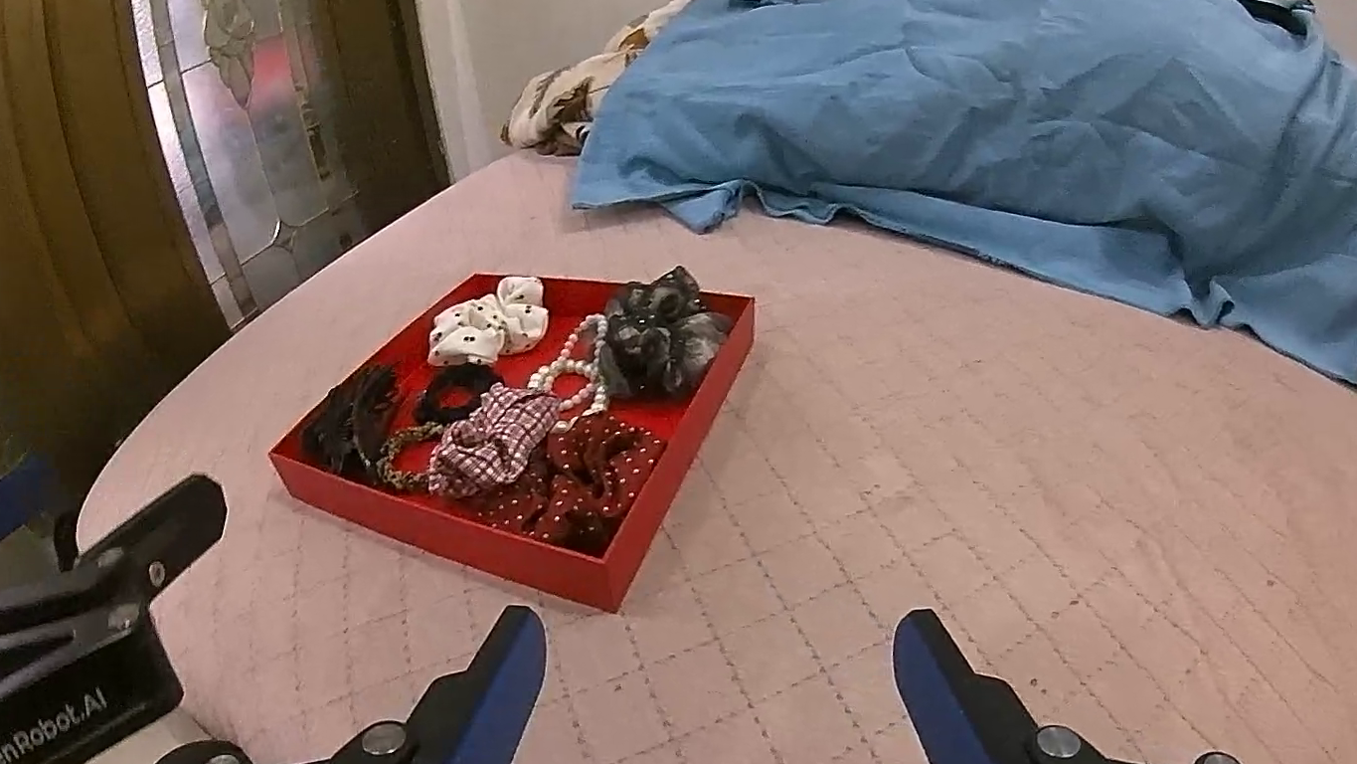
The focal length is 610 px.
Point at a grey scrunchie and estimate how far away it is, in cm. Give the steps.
Location: (660, 343)
Edge pixels: (601, 333), (726, 333)
Apparent span = 726 − 601 = 125 px
Physical span ≈ 7.8 cm
Depth = focal length × physical span / apparent span = 610 × 7.8 / 125 = 38.1 cm
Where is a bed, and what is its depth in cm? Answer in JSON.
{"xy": [978, 565], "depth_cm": 27.5}
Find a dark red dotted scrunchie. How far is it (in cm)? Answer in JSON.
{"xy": [595, 480], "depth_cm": 28.5}
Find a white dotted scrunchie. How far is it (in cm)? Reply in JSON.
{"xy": [488, 328], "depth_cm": 39.7}
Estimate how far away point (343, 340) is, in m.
0.471
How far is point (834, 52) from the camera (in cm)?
57.8
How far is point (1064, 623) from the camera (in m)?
0.244
